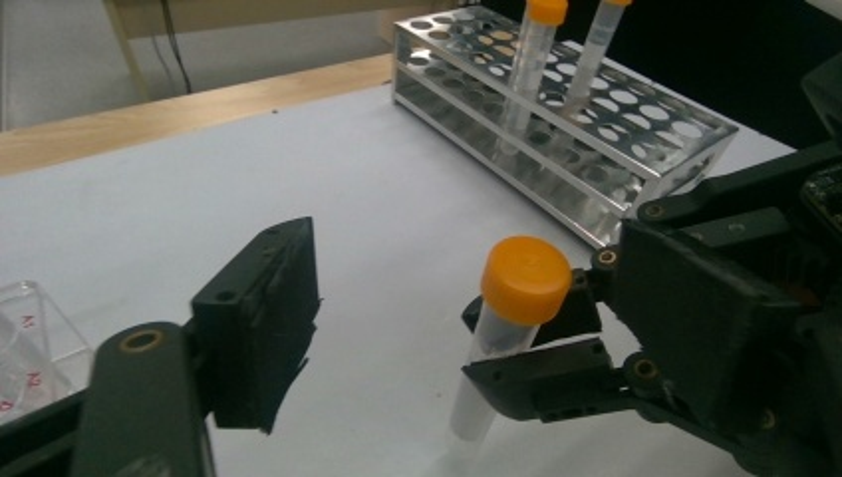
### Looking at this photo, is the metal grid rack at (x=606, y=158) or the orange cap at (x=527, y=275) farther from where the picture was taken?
It would be the metal grid rack.

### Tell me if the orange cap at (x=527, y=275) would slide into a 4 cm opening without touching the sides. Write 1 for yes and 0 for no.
1

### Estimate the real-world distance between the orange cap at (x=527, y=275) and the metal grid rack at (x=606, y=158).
19.5 cm or so.

